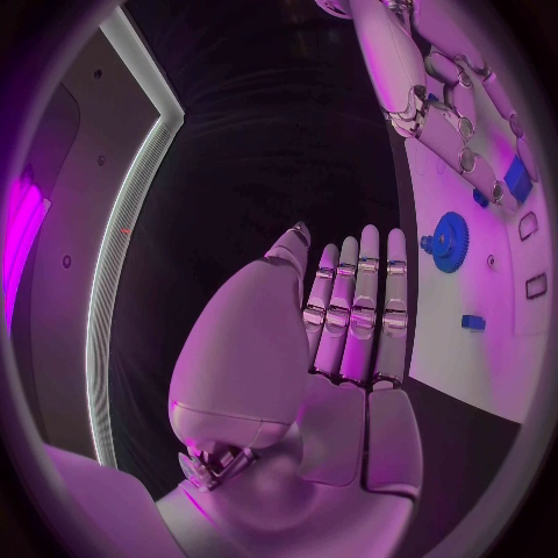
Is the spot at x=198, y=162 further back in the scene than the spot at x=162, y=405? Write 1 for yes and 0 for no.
1
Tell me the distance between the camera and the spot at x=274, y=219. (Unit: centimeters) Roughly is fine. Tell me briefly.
Roughly 68 centimetres.
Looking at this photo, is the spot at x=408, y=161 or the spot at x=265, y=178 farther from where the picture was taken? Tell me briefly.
Farther: the spot at x=265, y=178
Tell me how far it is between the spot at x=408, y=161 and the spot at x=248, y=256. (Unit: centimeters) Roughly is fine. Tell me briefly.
~62 centimetres
